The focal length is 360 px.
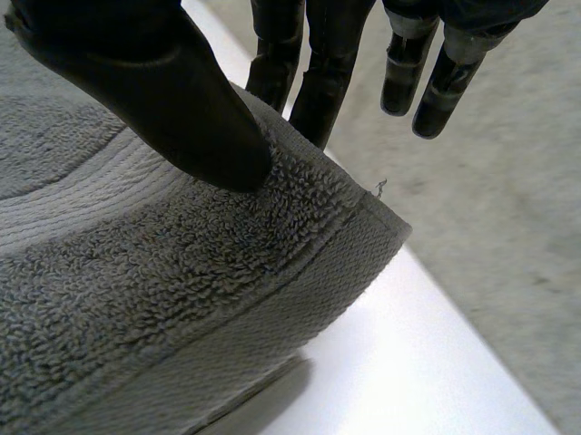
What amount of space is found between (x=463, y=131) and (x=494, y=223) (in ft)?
0.444

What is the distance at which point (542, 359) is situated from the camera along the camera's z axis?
44.0 centimetres

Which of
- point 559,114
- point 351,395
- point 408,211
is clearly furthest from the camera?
point 408,211

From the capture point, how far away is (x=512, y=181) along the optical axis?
18.31 inches

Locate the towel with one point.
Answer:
(155, 300)

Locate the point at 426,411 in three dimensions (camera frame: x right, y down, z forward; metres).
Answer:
(0.129, 0.184, 0.330)

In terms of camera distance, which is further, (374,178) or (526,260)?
(374,178)

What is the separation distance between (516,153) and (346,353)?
350 mm

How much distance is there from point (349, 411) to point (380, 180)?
0.380 m

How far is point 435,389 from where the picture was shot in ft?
1.171

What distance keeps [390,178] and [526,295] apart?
0.810 feet

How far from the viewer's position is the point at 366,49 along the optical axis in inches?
23.91

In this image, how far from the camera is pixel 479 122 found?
1.611 feet

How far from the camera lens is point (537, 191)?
44.7 cm

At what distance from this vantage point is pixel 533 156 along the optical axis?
0.451 meters

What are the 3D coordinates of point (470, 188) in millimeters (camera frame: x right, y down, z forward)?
(256, -36, 497)

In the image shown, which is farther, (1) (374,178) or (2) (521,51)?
(1) (374,178)

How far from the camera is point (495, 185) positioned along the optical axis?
1.569ft
